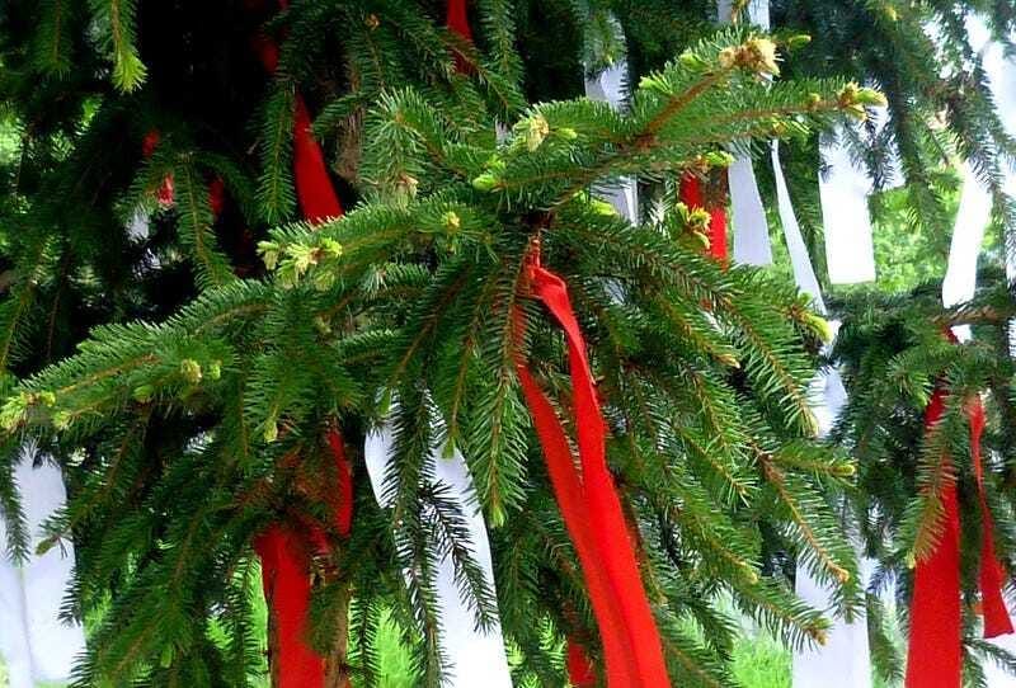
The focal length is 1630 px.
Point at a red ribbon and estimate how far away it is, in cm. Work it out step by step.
Pixel: (305, 154)
Edge pixels: (264, 37), (325, 217)
Size in pixels = √((325 − 264)² + (217 − 37)²) = 190 px
Real size ≈ 21.1 cm
Distance from the camera = focal length × real size ÷ size in pixels = 1630 × 21.1 ÷ 190 = 181.0 cm
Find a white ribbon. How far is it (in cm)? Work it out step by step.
Pixel: (616, 98)
Edge pixels: (614, 24), (624, 217)
Size in pixels = √((624 − 614)² + (217 − 24)²) = 193 px
Real size ≈ 24.0 cm
Distance from the camera = focal length × real size ÷ size in pixels = 1630 × 24.0 ÷ 193 = 202.7 cm
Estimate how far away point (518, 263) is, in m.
1.35
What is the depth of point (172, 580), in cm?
162.9
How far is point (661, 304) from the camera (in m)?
1.41
